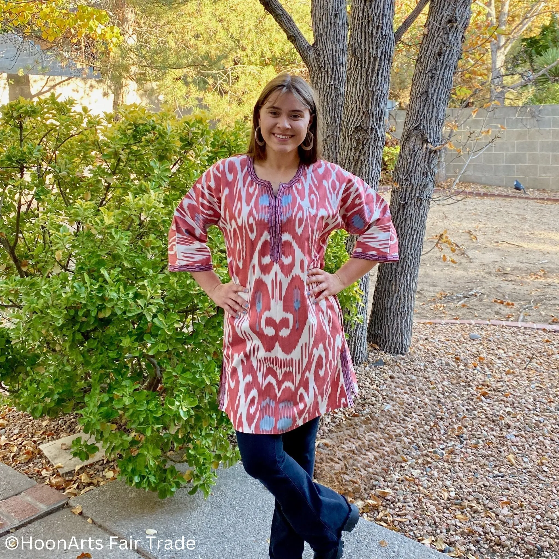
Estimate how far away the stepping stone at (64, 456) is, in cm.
335.9
